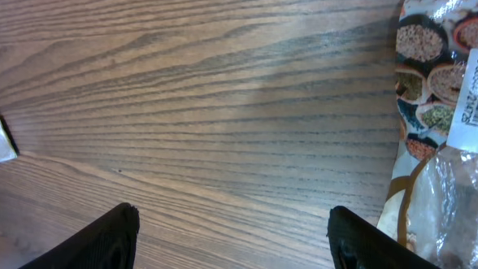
Name the horizontal side of the gripper, as seen in the picture, where the white barcode sticker is.
Right.
do the fingertips undershoot the white barcode sticker when the gripper goes 30 millimeters forward?
No.
